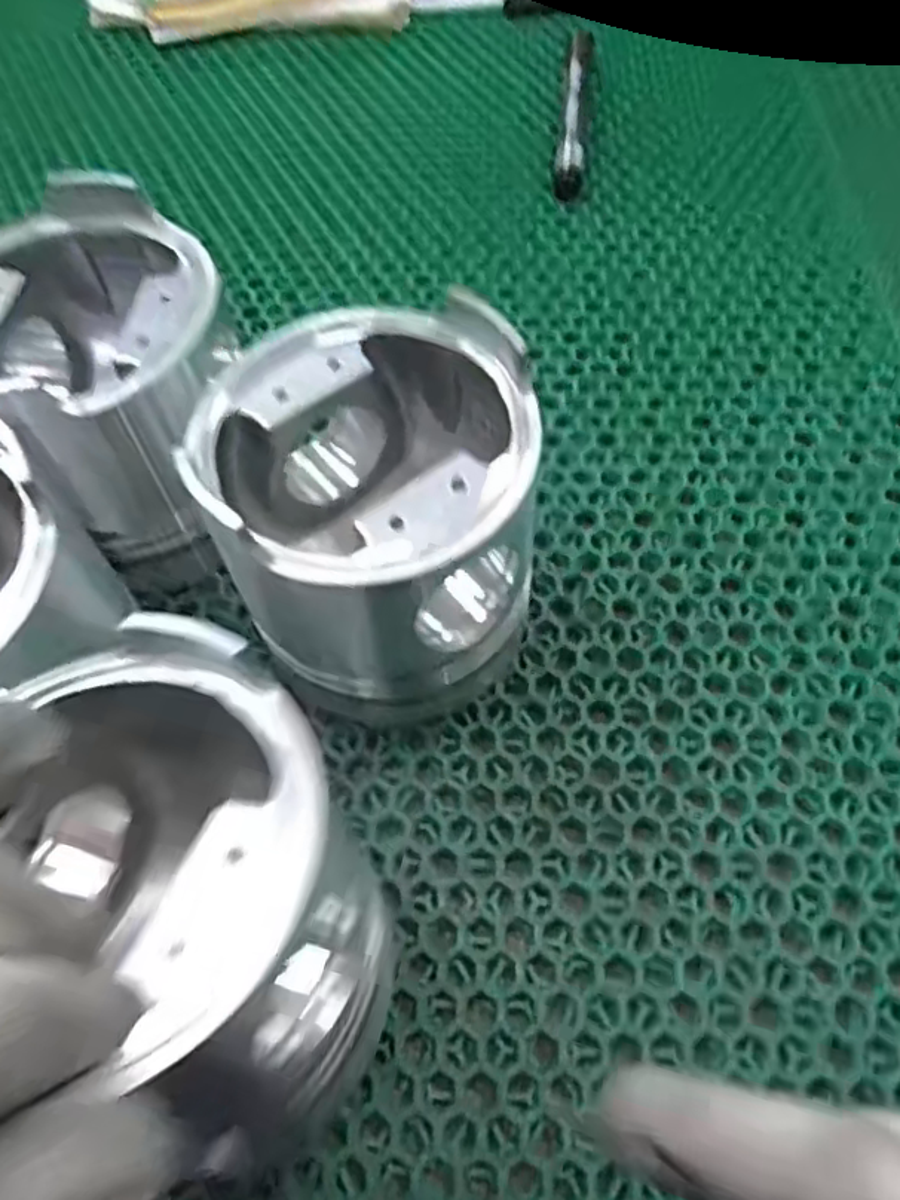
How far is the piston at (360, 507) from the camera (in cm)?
27.4
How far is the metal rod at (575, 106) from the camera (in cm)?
46.5
